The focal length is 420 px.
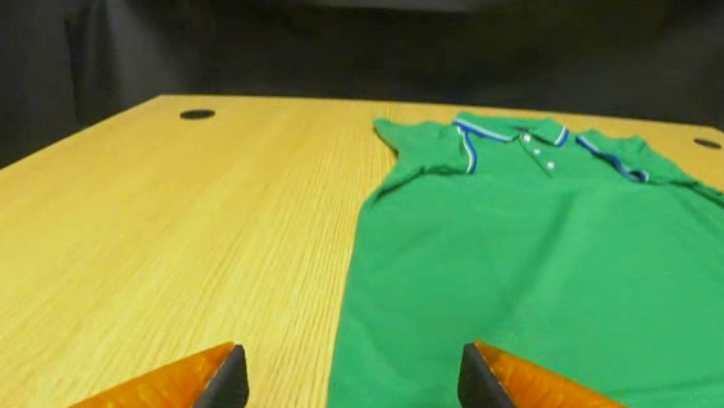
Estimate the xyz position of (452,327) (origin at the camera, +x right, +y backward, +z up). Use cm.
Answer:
(5.0, -21.5, -7.9)

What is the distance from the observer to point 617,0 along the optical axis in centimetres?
52.3

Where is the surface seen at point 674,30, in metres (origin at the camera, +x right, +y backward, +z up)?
(0.587, -0.529, 0.333)

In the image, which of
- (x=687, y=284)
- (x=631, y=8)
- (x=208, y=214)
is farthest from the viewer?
(x=631, y=8)

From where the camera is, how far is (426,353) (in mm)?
199

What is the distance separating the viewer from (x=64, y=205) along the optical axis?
1.006ft

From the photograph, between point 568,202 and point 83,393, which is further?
point 568,202

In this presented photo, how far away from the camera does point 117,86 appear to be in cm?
65.5

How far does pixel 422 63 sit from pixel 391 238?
0.44 meters

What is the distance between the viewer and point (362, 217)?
12.70 inches

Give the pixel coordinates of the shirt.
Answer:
(559, 257)

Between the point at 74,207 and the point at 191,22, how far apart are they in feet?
1.57

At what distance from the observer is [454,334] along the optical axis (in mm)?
211

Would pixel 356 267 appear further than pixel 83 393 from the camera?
Yes

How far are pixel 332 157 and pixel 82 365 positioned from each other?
335 mm

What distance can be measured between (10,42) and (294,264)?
26.44 inches

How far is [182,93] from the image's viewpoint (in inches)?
26.63

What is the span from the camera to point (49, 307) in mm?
200
